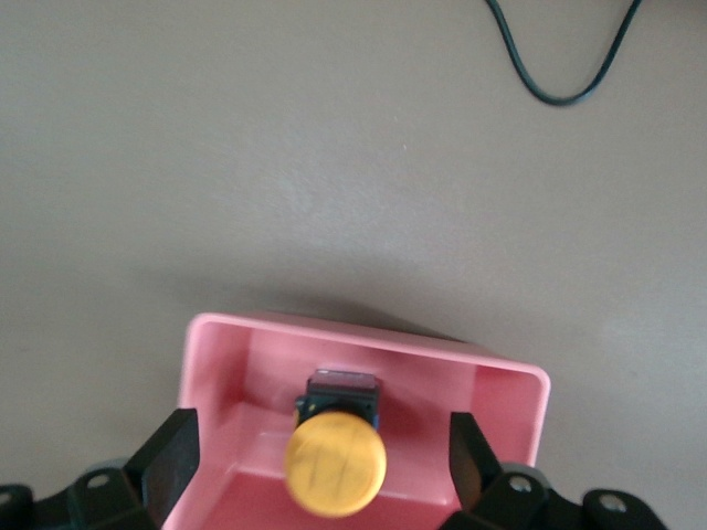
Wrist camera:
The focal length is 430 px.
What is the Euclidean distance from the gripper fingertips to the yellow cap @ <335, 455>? 0.012 metres
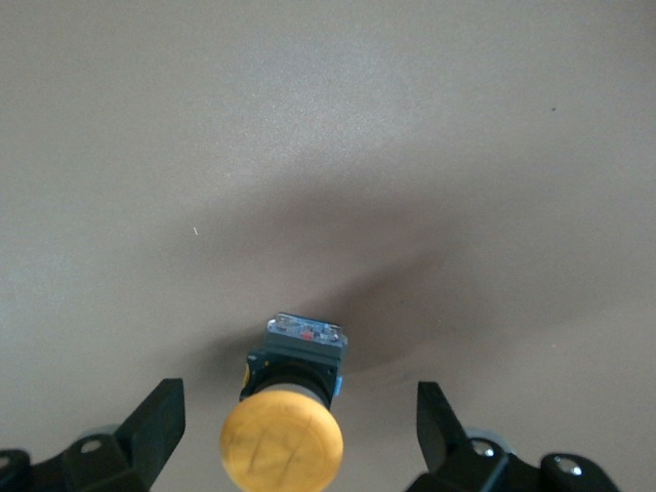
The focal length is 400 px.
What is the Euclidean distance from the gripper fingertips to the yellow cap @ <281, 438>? 0.044 metres
